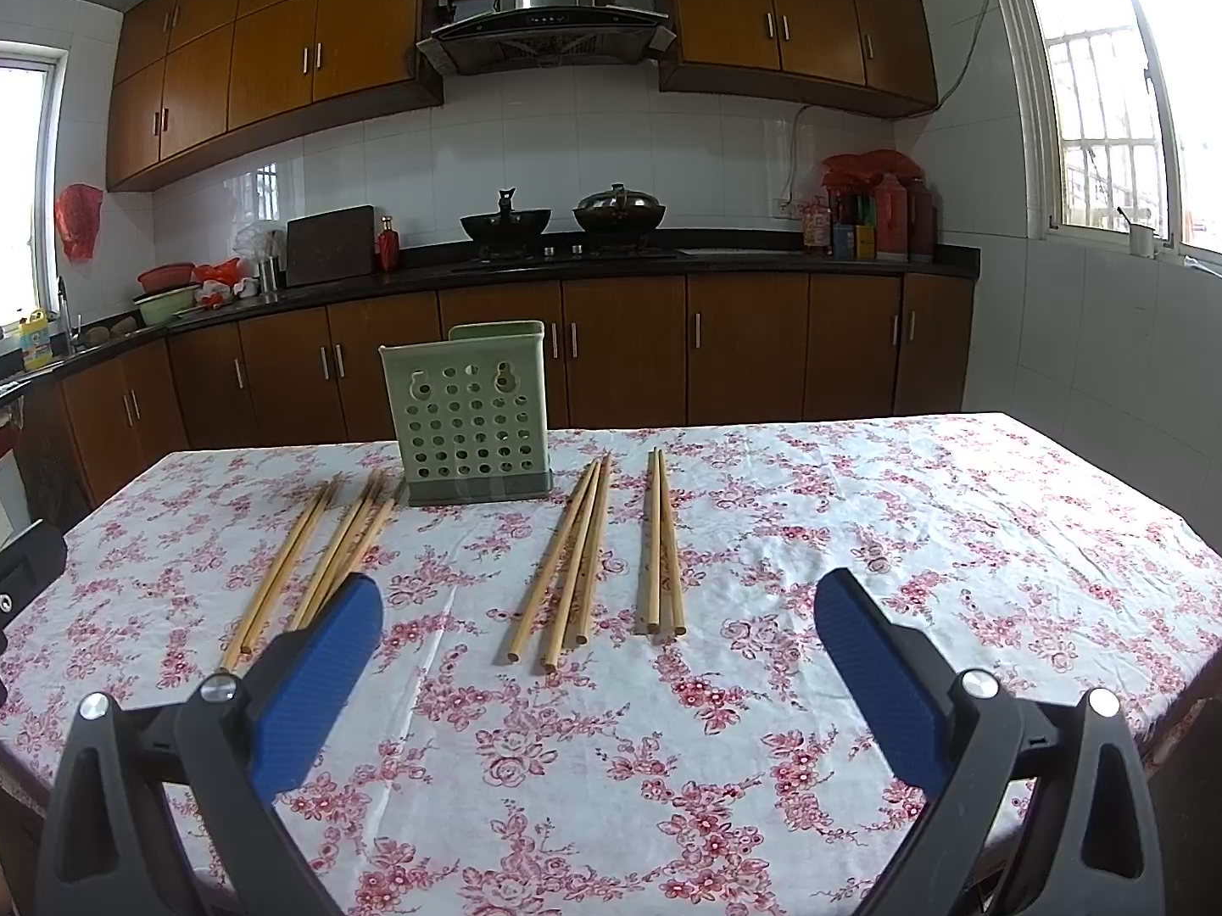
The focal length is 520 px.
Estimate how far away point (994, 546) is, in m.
0.32
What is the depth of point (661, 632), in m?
0.28
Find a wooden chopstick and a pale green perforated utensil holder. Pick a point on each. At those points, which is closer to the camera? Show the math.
Wooden chopstick: at (582, 486), depth ≈ 44.9 cm
Pale green perforated utensil holder: at (468, 398), depth ≈ 40.2 cm
Depths: 40.2 < 44.9
Answer: pale green perforated utensil holder
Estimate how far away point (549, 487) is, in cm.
45.1
